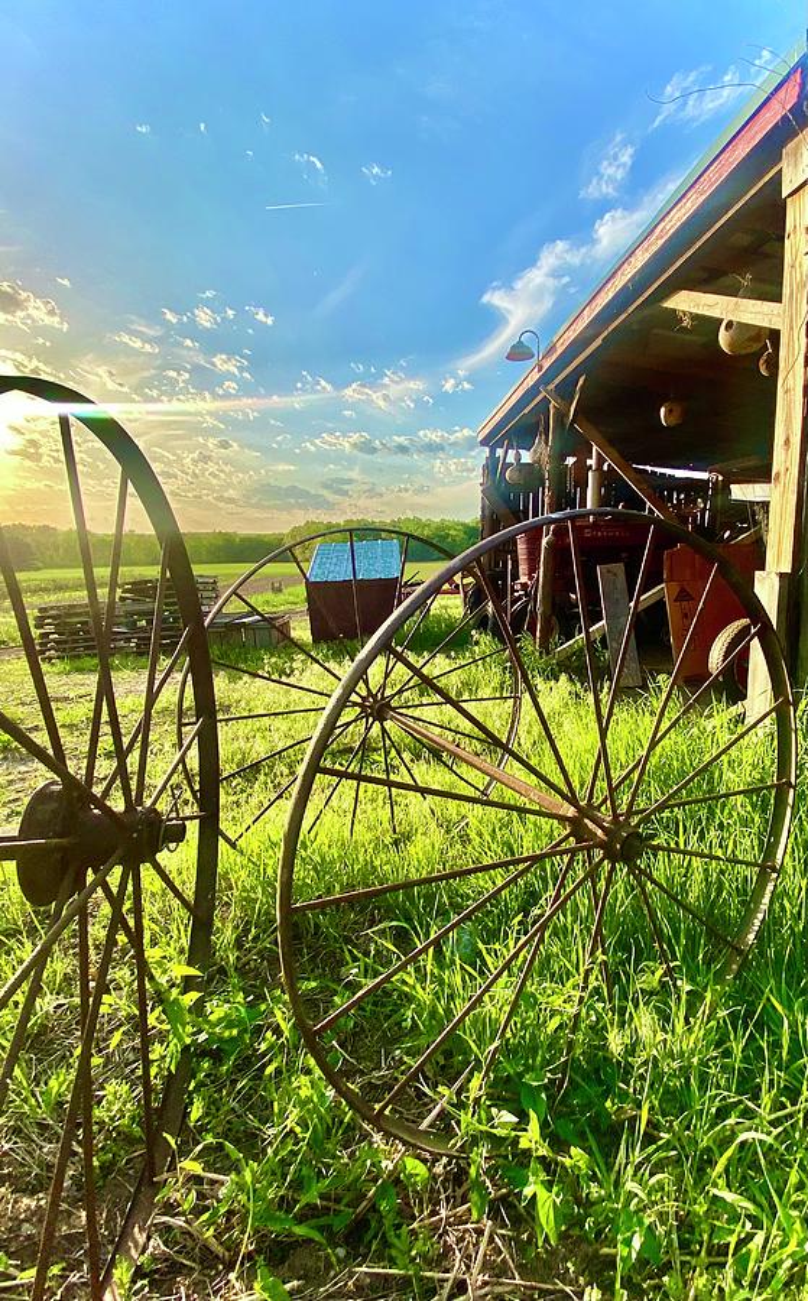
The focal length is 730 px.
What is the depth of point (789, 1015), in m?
1.313
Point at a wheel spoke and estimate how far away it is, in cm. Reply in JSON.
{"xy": [94, 603], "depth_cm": 117.2}
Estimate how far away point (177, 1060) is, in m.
1.361
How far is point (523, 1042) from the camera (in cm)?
131.6
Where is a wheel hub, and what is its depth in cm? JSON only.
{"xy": [81, 840], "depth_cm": 113.6}
